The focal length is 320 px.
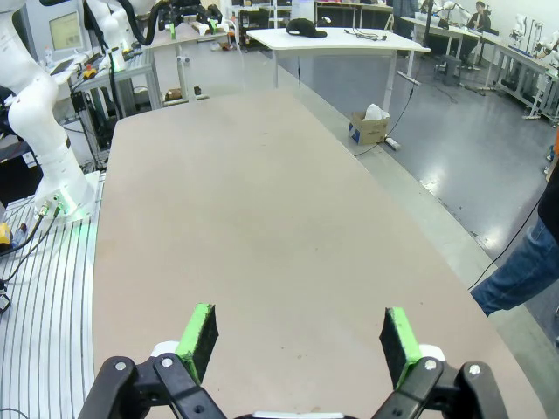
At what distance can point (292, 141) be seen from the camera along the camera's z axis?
2.579ft

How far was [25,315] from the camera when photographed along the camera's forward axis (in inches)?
22.19

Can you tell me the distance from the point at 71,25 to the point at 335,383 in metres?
3.78

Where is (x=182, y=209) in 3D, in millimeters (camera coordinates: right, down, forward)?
(-195, -21, 610)

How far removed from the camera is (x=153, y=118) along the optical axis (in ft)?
3.05

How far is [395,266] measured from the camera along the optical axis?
1.636 feet

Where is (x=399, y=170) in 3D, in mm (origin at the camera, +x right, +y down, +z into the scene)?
(937, -387, 2277)

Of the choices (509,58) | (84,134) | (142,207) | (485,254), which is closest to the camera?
(142,207)

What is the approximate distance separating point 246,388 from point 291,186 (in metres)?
0.41

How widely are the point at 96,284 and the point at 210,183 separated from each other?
1.055ft

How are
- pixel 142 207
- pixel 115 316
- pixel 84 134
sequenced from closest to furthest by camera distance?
1. pixel 115 316
2. pixel 142 207
3. pixel 84 134

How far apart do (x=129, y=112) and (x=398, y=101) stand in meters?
2.90

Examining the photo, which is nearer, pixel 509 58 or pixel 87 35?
pixel 87 35

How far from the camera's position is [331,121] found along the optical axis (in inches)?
111.69

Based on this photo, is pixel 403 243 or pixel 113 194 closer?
pixel 403 243

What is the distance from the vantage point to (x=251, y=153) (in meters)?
0.75

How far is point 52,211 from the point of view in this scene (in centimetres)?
75.9

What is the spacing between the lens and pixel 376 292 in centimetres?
46.4

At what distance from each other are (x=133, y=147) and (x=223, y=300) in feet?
1.89

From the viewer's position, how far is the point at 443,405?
8.1 cm

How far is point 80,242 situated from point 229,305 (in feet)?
1.82

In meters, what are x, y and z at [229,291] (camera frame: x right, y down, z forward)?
(-0.077, 0.110, 0.474)

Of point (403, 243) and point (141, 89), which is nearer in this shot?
point (403, 243)
